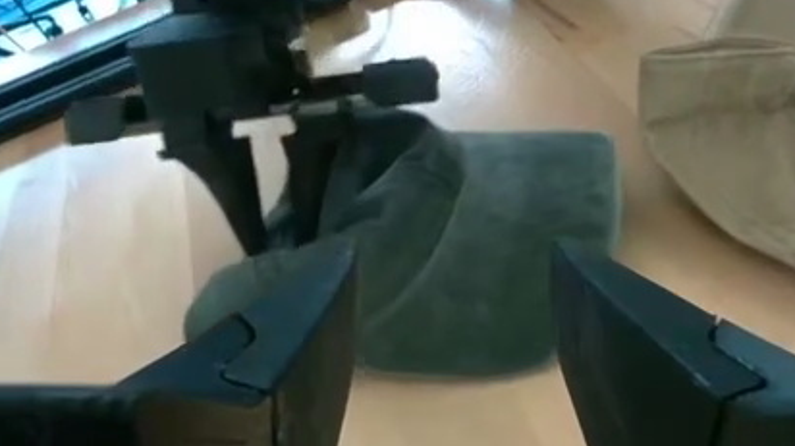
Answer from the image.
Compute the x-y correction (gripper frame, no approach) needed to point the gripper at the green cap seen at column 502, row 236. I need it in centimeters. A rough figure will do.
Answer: It's 4 cm right and 9 cm down in the gripper's frame.
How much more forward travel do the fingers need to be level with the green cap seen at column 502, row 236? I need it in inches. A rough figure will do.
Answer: 7 in ahead.
